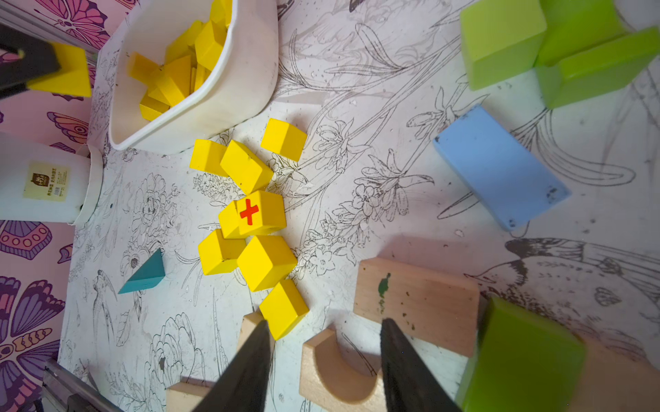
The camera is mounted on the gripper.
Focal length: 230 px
Q: Would the small cube at pixel (283, 308) need a longer hook than the blue block at pixel (514, 185) to pull it in to the camera?
A: yes
Q: If things can only be pushed rightward in the camera's view, which of the small cube at pixel (283, 308) or the blue block at pixel (514, 185) should be pushed to widen the gap between them?
A: the blue block
Q: Which side of the frame, left or right, would you cut away to lose the blue block at pixel (514, 185) while keeping the small cube at pixel (283, 308)?
A: right
Q: For which would a laser rangefinder at the camera measure a longer light flight time: the green block at pixel (521, 375) or the small cube at pixel (283, 308)?
A: the small cube
Q: If the image were displayed upside down on a monitor, which of the blue block at pixel (514, 185) or the small cube at pixel (283, 308) would a viewer see further up the screen?
A: the small cube
